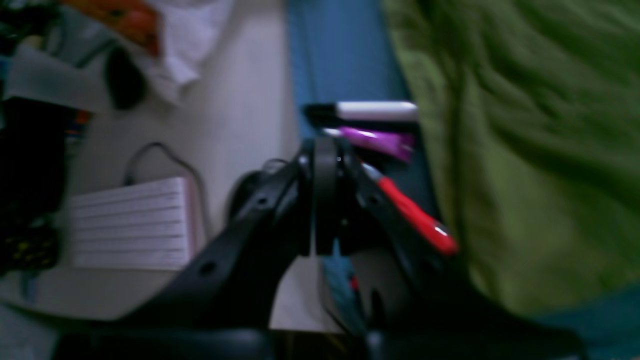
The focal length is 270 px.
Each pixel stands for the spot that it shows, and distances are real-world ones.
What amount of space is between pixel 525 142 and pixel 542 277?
0.100 meters

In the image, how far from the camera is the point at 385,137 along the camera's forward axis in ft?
0.823

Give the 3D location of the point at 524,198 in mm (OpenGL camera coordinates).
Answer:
(149, -12, -202)

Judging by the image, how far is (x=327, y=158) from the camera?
0.099 meters

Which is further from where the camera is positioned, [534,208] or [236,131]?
[236,131]

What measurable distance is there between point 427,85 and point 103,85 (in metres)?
0.566

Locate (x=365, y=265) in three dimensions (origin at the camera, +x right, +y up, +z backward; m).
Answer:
(0.013, -0.027, -0.087)

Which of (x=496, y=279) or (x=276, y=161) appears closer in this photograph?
(x=496, y=279)

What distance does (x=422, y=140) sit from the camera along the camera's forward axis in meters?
0.246

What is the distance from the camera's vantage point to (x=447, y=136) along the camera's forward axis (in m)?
0.222

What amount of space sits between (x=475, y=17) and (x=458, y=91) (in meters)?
0.068

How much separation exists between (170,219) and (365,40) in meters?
0.329

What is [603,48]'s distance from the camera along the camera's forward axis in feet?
0.641

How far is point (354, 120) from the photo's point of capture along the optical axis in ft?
0.889

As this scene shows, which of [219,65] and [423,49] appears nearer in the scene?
[423,49]

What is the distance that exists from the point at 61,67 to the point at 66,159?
0.197 metres

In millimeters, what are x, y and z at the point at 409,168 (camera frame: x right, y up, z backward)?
(77, 13, -248)

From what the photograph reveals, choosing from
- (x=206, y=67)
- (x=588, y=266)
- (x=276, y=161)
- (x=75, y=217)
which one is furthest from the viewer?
(x=75, y=217)

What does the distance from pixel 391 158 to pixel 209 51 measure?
309mm

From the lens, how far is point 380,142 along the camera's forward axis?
251mm

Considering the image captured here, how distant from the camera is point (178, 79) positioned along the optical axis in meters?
0.363

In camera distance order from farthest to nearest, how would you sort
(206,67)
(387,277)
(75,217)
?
1. (75,217)
2. (206,67)
3. (387,277)

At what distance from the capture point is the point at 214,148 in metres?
0.367
